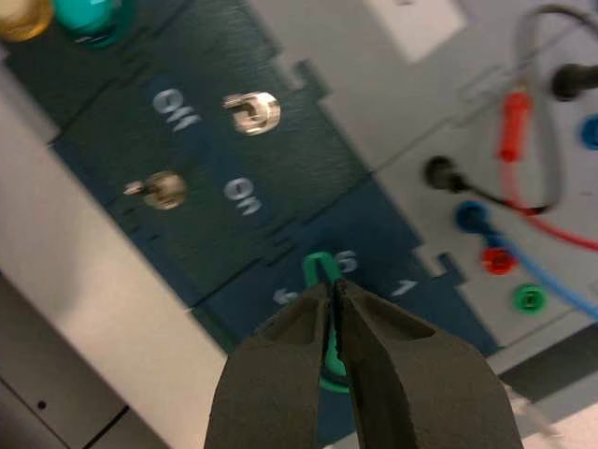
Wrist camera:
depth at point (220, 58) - 16.3cm
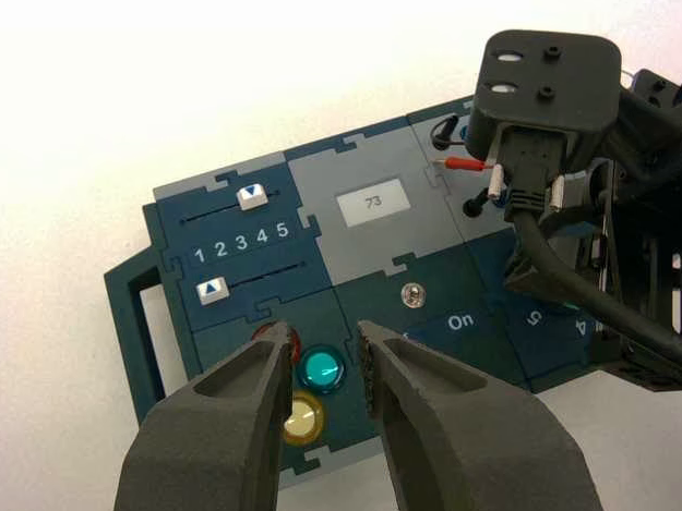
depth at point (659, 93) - 24.2cm
